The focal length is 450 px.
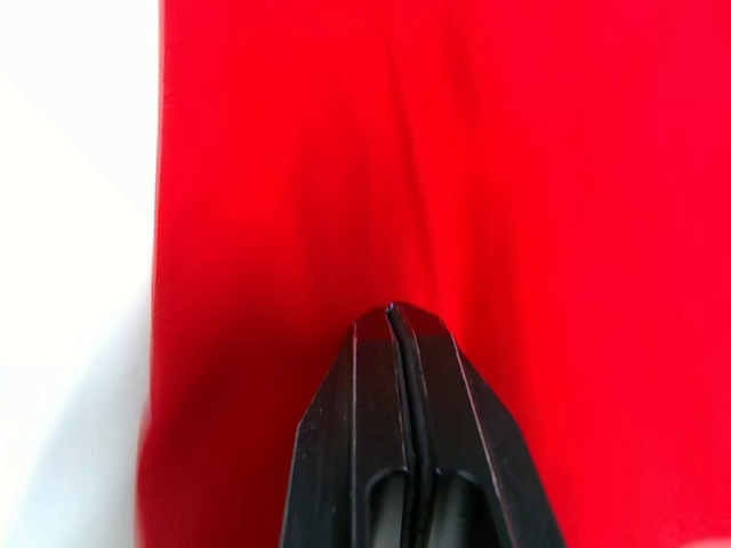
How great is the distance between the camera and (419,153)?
108 mm

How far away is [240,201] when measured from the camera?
0.10 m

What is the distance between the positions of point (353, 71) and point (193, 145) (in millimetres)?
44

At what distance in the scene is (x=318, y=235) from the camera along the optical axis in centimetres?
9.9

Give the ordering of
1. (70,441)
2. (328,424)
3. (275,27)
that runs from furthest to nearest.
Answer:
(275,27) > (70,441) > (328,424)

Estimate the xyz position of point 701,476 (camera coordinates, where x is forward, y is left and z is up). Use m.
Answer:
(0.092, -0.071, -0.044)

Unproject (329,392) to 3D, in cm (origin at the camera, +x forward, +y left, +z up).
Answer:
(6.6, 0.5, -1.8)

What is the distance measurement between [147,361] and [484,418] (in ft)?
0.21

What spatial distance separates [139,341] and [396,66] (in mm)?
88

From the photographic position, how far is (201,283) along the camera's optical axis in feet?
0.30

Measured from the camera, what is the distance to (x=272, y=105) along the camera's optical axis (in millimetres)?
105

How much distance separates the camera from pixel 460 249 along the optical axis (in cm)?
10.4

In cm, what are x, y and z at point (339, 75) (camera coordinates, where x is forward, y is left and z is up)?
(11.1, 0.6, 4.8)

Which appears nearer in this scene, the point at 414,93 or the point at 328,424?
the point at 328,424

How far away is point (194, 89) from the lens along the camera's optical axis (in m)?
0.10

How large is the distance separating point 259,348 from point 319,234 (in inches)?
1.10

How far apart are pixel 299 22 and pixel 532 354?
10.0 centimetres

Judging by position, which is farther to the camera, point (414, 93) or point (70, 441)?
point (414, 93)

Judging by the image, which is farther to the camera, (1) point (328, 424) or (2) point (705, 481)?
(2) point (705, 481)

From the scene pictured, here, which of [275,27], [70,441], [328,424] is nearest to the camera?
[328,424]

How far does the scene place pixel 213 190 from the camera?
0.10 metres

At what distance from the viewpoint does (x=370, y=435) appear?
0.06 metres
